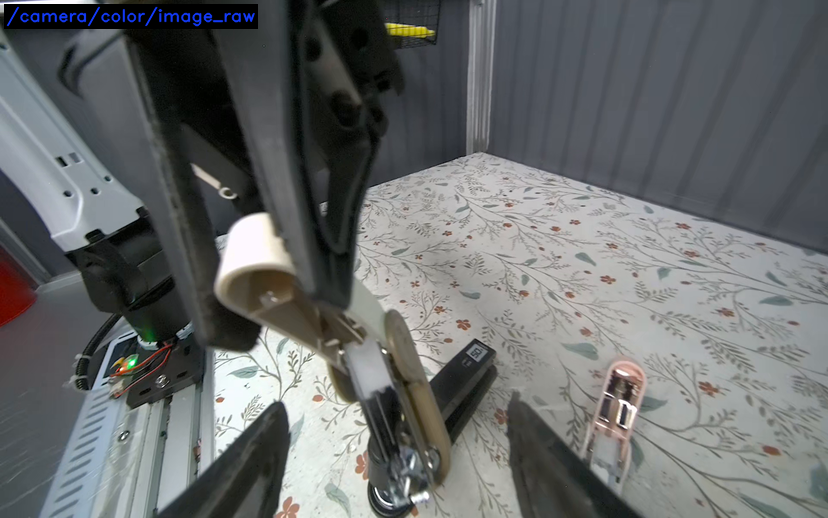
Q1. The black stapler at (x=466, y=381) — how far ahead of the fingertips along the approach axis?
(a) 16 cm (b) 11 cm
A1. (b) 11 cm

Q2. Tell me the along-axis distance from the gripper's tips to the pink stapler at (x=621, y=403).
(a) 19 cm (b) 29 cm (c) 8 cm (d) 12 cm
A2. (c) 8 cm

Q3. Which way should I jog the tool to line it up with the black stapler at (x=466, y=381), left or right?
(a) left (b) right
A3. (b) right

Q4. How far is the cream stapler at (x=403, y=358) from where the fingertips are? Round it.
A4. 2 cm

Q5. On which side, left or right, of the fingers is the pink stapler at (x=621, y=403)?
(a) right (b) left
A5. (a) right

